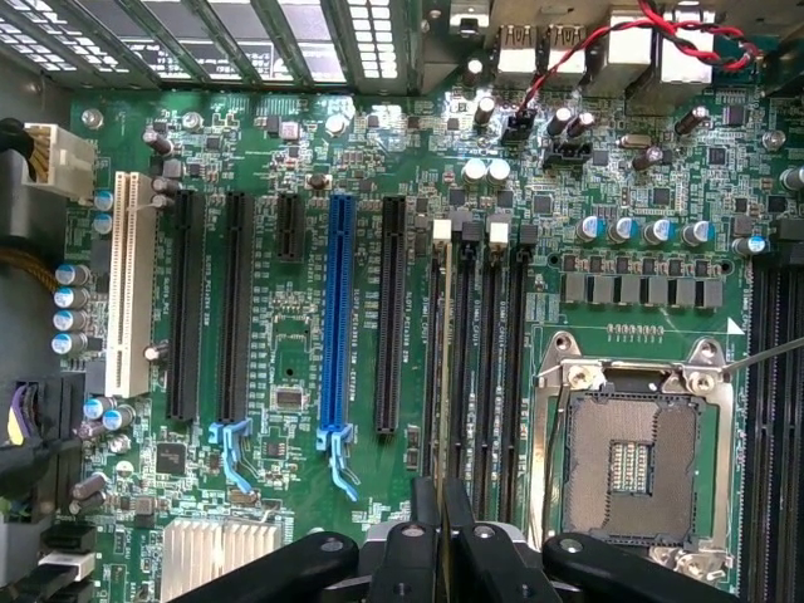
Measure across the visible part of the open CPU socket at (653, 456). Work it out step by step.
Real span ≈ 7.7 cm
Edges: (534, 452), (731, 460)
Span in the image = sqrt((731 - 534)^2 + (460 - 452)^2) = 197 px
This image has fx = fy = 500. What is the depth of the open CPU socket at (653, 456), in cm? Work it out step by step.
Distance from the camera = focal length * real span / span in the image = 500 * 7.7 / 197 = 19.5 cm
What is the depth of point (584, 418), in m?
0.192
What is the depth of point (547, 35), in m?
0.180
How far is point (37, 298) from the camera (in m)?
0.193
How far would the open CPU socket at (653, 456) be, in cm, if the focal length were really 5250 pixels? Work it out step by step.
Distance from the camera = focal length * real span / span in the image = 5250 * 7.7 / 197 = 205.2 cm
